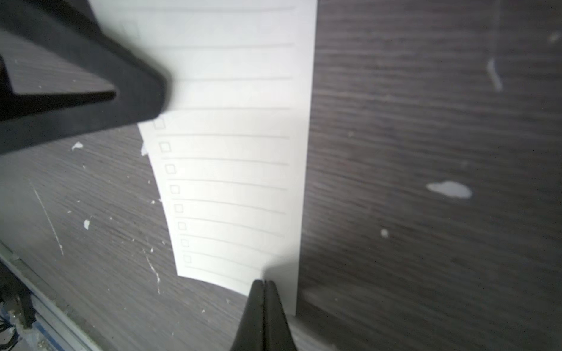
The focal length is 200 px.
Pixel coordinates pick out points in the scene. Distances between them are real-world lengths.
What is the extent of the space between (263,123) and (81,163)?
153mm

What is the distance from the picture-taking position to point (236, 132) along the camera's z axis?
0.255 feet

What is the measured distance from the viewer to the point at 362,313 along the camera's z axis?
0.266 ft

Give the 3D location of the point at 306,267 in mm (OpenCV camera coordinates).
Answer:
(11, 37, 86)

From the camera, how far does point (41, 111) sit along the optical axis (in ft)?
0.189

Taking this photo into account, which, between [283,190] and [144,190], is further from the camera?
[144,190]

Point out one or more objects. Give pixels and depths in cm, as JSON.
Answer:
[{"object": "lined slip", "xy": [235, 150], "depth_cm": 8.0}]

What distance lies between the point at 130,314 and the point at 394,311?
19.3 cm

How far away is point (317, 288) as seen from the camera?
8.6cm

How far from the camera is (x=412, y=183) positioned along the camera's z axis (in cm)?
6.6

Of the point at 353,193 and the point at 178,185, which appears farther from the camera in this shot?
the point at 178,185

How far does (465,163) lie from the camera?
0.197 ft

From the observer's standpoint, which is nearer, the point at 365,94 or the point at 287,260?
the point at 365,94

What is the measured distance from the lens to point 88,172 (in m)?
0.135

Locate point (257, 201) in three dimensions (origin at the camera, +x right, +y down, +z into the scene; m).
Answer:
(-0.011, 0.010, 0.085)

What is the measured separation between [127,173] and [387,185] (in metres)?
0.140

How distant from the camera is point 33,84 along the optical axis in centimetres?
14.0

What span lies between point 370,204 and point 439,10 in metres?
0.053
